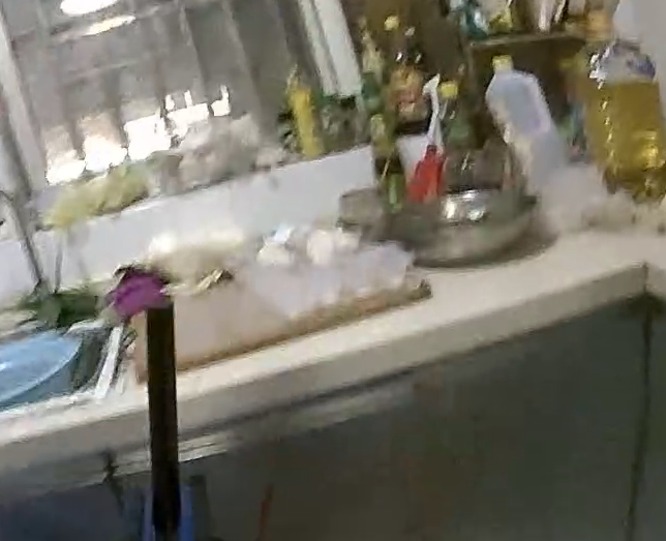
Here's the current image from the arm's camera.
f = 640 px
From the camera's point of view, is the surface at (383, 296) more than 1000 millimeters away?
No.
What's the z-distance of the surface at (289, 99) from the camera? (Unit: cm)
123.9 centimeters.
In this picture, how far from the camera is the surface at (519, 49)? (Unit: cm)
109.6 centimeters.
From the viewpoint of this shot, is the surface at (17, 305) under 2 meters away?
Yes.
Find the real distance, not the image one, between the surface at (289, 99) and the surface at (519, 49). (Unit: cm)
46.4 centimeters.
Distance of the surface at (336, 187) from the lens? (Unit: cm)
121.5 centimeters.
